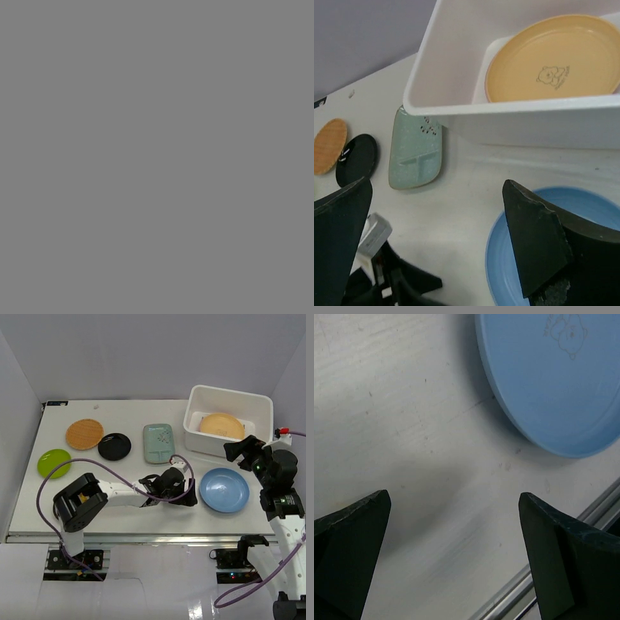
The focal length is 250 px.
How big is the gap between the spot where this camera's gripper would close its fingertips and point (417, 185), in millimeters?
344

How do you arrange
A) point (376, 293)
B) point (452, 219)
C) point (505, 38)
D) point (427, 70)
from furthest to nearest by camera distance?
point (505, 38) > point (452, 219) > point (427, 70) > point (376, 293)

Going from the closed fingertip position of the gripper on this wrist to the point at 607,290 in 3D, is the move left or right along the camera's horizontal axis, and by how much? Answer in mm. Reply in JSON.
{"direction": "right", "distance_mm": 51}

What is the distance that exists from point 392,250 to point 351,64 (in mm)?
616

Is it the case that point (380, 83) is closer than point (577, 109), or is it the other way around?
point (577, 109)

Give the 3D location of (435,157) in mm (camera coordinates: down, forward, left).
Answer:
(10, 495, 63)

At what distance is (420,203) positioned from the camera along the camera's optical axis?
0.484 meters

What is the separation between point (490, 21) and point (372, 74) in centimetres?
44.7

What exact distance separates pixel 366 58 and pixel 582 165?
2.163 ft

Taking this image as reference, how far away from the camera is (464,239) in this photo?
41.2cm

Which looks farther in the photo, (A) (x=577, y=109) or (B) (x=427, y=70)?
(B) (x=427, y=70)

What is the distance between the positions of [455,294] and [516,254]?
1.033ft

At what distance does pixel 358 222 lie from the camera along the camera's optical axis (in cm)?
12.5

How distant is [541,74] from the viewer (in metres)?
0.409

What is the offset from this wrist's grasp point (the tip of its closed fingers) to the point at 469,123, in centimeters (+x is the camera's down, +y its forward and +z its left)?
(-5.7, 18.1, -2.1)

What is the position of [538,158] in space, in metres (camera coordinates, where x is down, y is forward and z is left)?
(0.009, 0.404, -0.113)

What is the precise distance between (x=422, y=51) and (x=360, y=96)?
0.448m

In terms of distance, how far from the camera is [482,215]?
1.356 feet

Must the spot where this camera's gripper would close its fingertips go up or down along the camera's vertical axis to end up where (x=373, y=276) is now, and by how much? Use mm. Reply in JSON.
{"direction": "down", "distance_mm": 129}

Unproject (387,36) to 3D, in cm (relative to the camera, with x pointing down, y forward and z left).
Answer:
(-31.3, 65.7, 21.3)

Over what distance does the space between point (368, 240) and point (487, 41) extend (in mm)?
429

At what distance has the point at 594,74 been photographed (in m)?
0.369

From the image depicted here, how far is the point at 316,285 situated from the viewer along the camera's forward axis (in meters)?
0.083

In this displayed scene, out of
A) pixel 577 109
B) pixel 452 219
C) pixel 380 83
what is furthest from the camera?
pixel 380 83

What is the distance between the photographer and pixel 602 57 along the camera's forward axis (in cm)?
36.9

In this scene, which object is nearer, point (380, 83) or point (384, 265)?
point (384, 265)

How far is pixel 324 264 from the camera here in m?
0.089
